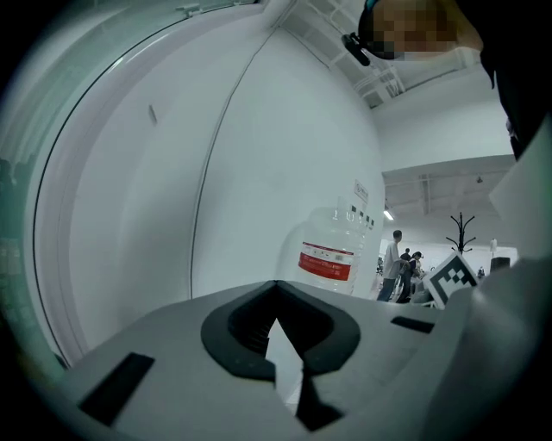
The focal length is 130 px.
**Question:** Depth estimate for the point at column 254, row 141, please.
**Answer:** 0.50 metres

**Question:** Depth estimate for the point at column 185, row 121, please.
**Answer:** 0.35 metres

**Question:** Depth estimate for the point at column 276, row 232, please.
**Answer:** 0.55 metres

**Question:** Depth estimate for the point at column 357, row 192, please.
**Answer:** 0.91 metres

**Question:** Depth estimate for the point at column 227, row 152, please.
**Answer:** 0.44 metres

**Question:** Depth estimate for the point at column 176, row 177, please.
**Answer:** 0.36 metres

